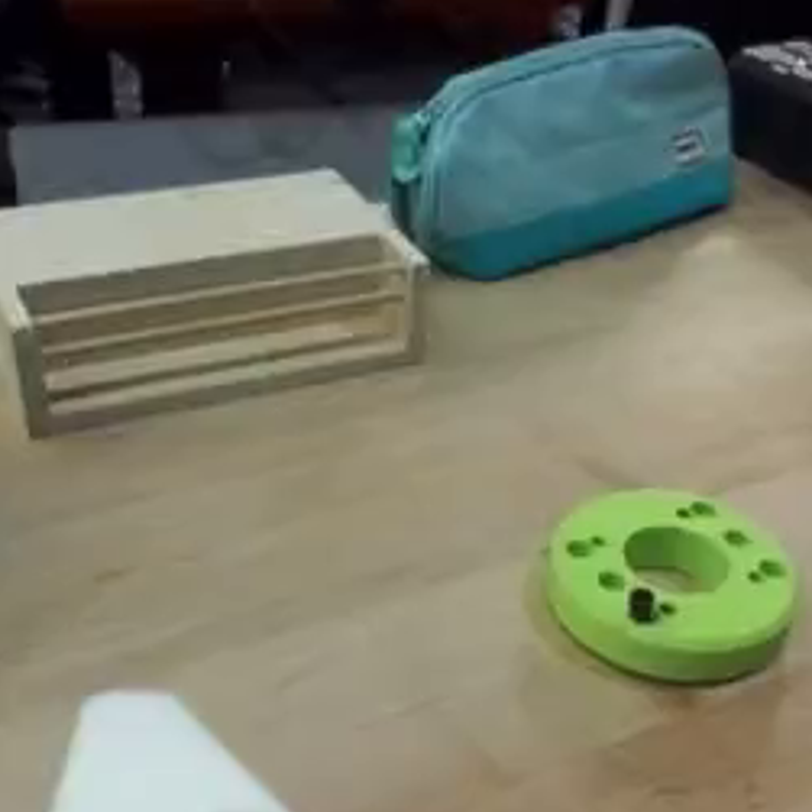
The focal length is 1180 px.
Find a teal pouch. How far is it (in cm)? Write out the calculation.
Position in the image: (567, 150)
Edges: (532, 51), (589, 247)
Apparent span = sqrt((589 - 532)^2 + (247 - 51)^2) = 204 px
True span ≈ 10.5 cm
Distance from the camera = focal length * true span / apparent span = 1180 * 10.5 / 204 = 60.7 cm
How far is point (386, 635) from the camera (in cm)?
41.2
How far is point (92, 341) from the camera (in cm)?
49.1
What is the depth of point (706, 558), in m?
0.43
